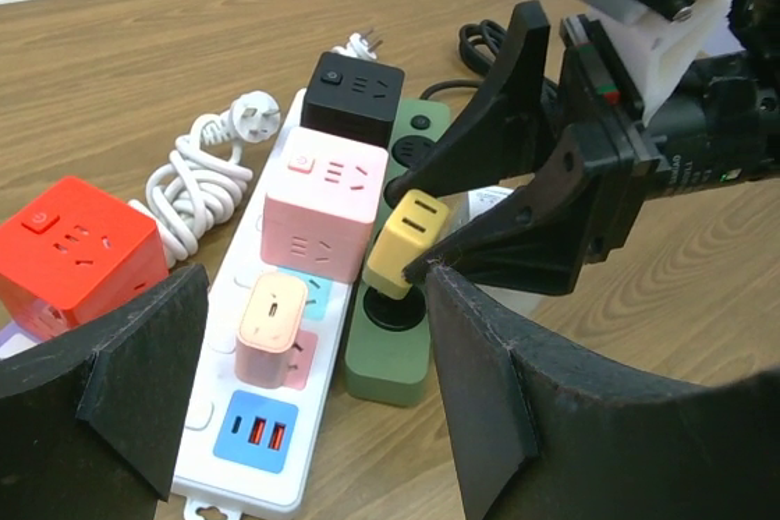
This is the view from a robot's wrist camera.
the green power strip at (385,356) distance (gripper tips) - 16.4 cm
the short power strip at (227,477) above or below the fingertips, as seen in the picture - below
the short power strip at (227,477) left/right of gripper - left
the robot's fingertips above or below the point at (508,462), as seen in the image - above
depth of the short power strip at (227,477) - 24.7 cm
